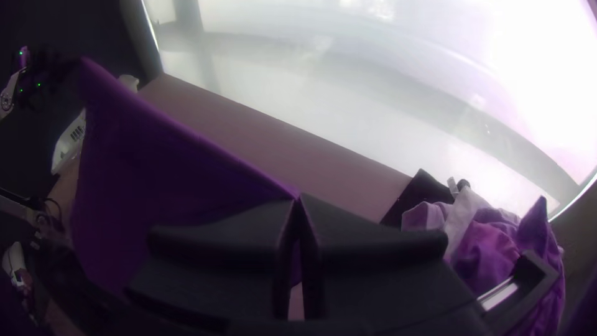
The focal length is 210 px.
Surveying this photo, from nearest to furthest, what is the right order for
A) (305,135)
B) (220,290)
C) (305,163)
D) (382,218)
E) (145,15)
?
(220,290) < (382,218) < (305,163) < (305,135) < (145,15)

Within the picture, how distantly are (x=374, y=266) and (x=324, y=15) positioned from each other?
44.6 centimetres

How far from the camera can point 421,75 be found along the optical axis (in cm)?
35.6

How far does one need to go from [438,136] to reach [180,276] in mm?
513

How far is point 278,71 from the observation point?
21.60 inches

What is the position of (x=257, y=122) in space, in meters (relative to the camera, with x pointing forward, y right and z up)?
(0.496, -0.099, 0.048)

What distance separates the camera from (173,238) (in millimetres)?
36

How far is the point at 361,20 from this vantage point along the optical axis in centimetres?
34.8

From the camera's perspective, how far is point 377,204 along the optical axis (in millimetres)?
356

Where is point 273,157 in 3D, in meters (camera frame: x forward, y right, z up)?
(0.432, -0.051, -0.029)

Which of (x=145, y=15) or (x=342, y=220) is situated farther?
(x=145, y=15)

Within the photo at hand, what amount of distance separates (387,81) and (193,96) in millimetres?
530

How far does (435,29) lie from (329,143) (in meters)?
0.32

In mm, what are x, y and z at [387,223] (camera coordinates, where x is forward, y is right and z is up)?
(319, 148, -136)

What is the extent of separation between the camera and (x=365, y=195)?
1.217 ft

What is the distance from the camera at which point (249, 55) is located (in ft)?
1.84

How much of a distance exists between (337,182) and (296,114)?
290mm

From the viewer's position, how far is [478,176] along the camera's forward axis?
1.309ft

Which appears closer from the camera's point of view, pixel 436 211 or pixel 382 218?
pixel 436 211

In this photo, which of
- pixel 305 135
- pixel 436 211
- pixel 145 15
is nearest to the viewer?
pixel 436 211

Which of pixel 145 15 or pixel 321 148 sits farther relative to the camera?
pixel 145 15

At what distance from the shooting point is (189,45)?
679 millimetres

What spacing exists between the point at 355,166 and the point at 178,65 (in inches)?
34.56
